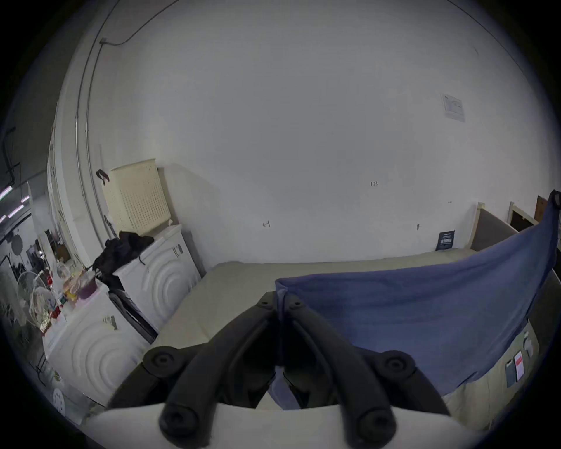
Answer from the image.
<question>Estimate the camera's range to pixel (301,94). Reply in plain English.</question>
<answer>From where the picture was taken, pixel (301,94) is about 26 in away.</answer>
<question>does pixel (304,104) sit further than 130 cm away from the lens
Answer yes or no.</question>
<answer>no</answer>
